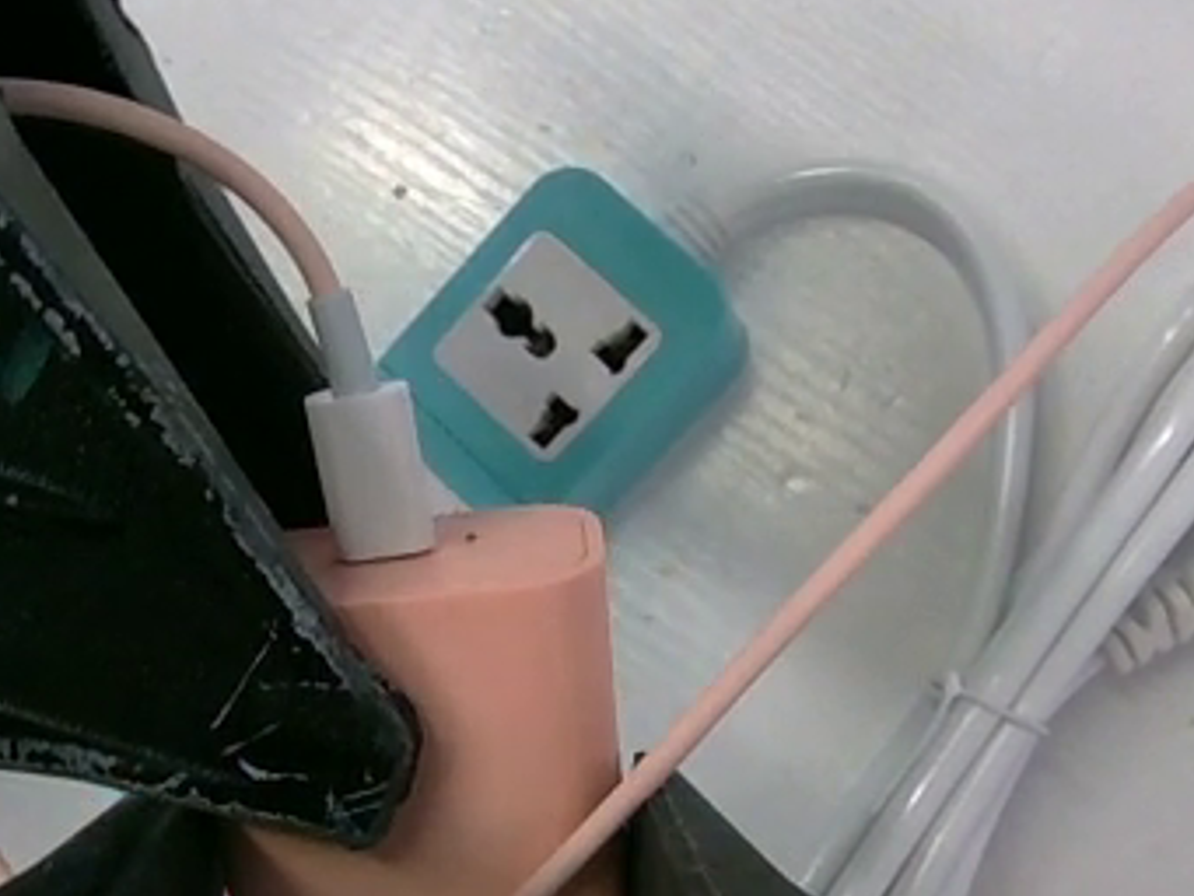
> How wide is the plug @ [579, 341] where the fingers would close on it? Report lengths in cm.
Just about 6.3 cm.
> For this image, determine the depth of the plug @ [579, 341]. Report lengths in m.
I'd estimate 0.264 m.
